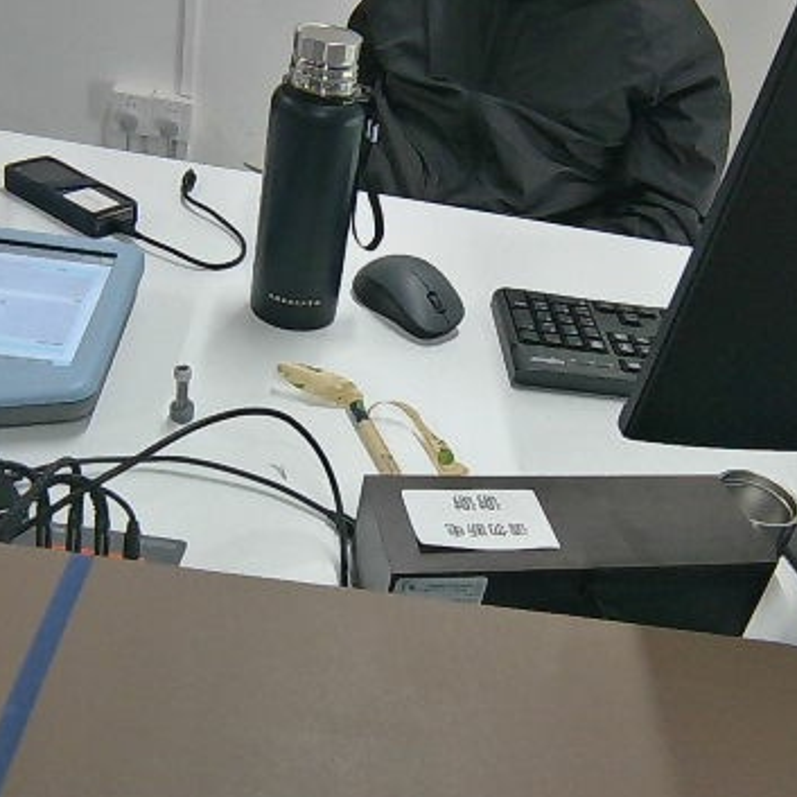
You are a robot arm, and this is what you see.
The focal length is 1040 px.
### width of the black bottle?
0.066 m

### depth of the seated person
1.333 m

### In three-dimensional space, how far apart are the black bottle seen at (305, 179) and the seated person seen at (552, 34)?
0.697 m

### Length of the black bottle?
0.229 m

